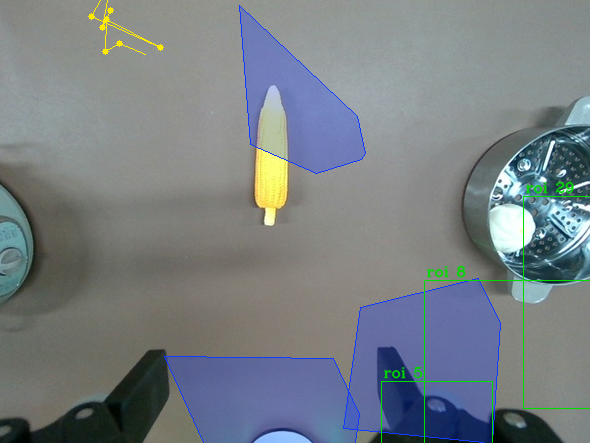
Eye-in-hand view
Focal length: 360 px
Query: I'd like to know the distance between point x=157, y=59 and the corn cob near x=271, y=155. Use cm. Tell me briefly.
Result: Around 22.2 centimeters, point to point.
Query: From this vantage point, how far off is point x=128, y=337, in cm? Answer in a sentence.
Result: I'd estimate 63.1 centimeters.
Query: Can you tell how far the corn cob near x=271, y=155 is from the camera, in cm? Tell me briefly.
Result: Depth: 52.0 centimeters.
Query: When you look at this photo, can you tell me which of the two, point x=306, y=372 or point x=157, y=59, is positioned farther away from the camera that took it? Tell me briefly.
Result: Point x=306, y=372, I'd say.
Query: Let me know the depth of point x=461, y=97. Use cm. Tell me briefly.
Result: Close to 54.3 centimeters.
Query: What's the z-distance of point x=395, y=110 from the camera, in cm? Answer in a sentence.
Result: That's 54.7 centimeters.
